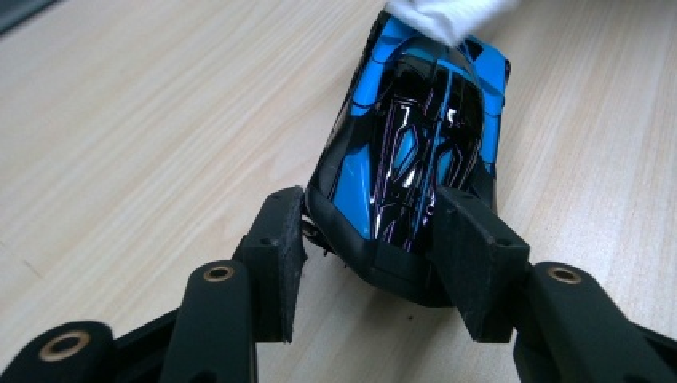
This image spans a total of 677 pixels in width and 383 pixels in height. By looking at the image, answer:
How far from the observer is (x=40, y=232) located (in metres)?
0.186

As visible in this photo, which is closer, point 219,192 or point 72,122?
point 219,192

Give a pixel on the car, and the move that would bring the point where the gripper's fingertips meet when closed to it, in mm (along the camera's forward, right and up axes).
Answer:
(411, 152), offset (-13, 11, 19)

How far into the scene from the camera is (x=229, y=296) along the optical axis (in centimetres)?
6.0

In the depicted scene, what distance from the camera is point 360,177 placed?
9.8 centimetres

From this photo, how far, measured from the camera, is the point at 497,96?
0.132m

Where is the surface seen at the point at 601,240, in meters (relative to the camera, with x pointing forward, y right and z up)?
(0.130, 0.099, -0.018)

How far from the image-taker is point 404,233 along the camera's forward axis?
0.094 m

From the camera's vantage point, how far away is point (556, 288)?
6.2 centimetres

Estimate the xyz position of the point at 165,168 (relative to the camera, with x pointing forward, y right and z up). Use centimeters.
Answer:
(19.5, -9.8, 1.3)

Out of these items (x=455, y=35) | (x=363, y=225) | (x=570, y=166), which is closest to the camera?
(x=363, y=225)

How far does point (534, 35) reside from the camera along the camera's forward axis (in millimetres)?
198

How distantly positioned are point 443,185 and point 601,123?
115 mm

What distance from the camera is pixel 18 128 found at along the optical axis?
9.61 inches

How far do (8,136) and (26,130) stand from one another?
12 millimetres

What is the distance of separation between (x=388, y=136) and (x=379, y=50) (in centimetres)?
3.7

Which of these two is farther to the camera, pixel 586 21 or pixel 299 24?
pixel 299 24

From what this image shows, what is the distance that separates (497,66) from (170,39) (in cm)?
24.8
